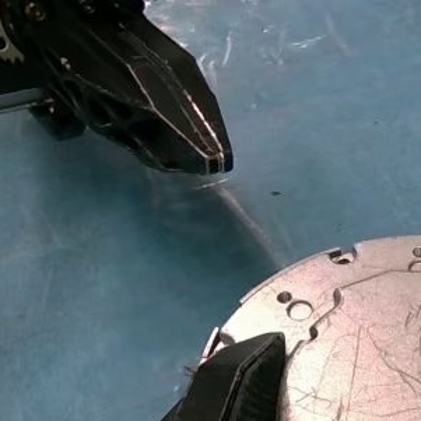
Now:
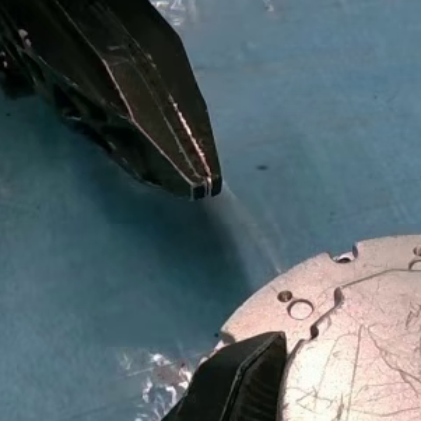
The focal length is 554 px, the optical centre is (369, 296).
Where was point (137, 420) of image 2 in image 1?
hidden
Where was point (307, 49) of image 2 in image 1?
[313, 91]
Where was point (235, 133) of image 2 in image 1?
[251, 168]
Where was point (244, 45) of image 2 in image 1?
[257, 96]
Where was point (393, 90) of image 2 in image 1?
[393, 114]
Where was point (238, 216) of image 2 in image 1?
[255, 236]
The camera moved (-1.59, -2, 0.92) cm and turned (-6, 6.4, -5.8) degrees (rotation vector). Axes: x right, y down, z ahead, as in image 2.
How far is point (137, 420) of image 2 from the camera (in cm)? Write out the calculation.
Match in image 1: hidden, so can't triangulate
Depth by eye ≈ 13.4 cm
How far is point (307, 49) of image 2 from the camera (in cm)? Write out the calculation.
Match in image 1: (313, 91)
Lens distortion: small
With the camera's turn undone = (313, 91) rotated by (6, -6.4, 5.8) degrees = (271, 10)
Shift in y = 10 - 49 = -39 px
Pixels from centre = 10 - 296 = -286 px
Depth = (focal length · move down - pixels from centre · move ahead) / shift = (554 · (-2) - (-286) · 0.92) / (-39) = (-1108 - (-263.12)) / (-39) = -844.88 / (-39) = 21.7 cm
